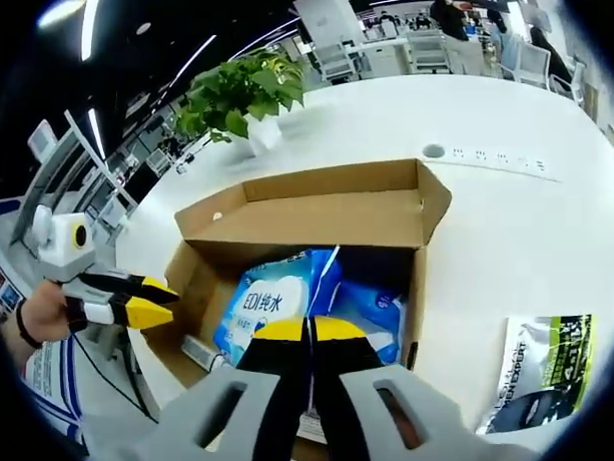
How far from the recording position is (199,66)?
3.933 metres

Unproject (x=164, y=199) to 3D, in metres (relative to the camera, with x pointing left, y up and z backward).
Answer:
(0.645, 0.133, -0.794)

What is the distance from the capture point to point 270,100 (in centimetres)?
43.4

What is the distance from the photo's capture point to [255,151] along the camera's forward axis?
0.551m

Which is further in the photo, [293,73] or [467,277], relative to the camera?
[293,73]

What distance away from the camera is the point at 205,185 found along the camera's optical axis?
0.613 m

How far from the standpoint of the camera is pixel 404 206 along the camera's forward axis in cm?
19.2

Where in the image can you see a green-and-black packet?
(544, 373)

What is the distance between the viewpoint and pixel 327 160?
15.58 inches

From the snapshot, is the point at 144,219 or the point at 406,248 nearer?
the point at 406,248

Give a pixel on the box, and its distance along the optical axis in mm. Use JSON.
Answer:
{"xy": [319, 212], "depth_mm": 233}

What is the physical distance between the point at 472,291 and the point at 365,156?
0.284 metres

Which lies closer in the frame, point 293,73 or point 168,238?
point 293,73

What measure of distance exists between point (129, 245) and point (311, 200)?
928 millimetres

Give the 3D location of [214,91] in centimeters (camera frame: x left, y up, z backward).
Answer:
(20.4, 30.3, -35.9)

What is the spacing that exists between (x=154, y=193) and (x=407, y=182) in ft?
4.300

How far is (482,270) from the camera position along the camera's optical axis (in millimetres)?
160

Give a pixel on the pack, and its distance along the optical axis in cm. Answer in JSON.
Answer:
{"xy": [272, 303], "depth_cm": 15.6}

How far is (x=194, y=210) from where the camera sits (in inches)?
11.06

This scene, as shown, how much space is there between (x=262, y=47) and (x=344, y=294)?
20.955 ft
